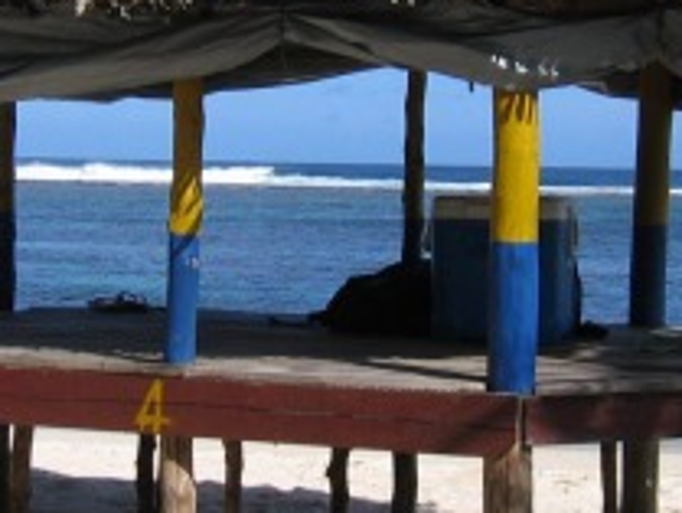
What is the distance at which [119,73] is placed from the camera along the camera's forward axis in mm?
7685

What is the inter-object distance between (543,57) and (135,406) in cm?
199

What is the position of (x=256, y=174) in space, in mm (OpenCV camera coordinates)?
(-3226, -3106, 79224)

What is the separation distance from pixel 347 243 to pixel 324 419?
34.1 meters

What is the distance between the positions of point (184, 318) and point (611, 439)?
5.31ft

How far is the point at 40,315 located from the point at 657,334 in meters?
2.95

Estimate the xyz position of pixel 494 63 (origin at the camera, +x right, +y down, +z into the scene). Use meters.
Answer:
(0.52, -0.66, 7.12)

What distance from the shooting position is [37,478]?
38.2ft

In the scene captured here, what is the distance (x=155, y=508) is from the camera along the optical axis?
33.3 ft

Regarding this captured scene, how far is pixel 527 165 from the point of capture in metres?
7.11

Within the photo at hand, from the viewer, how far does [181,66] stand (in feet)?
24.9

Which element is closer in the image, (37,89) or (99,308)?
(37,89)

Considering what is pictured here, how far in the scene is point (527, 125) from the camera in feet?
23.5

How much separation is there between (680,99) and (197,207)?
2.94m

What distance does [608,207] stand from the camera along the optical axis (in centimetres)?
6067

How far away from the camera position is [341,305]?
31.0ft

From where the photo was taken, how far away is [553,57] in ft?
23.3

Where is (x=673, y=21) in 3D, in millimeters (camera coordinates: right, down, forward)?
(1140, -805, 7128)

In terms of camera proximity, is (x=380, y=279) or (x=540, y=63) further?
(x=380, y=279)

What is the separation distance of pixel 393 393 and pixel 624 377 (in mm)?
921

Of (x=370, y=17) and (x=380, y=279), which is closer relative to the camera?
(x=370, y=17)
